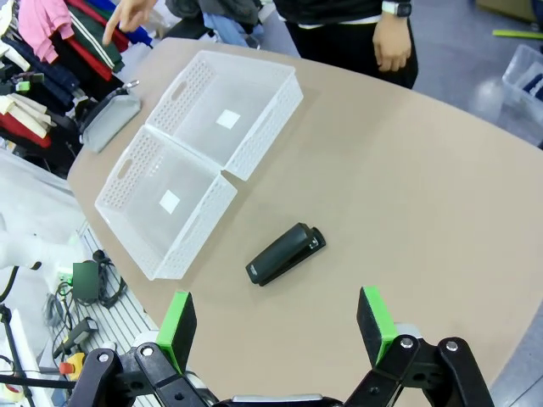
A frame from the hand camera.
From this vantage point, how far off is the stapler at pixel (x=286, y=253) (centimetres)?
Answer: 42.1
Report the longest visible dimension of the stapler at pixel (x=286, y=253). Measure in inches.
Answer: 4.7
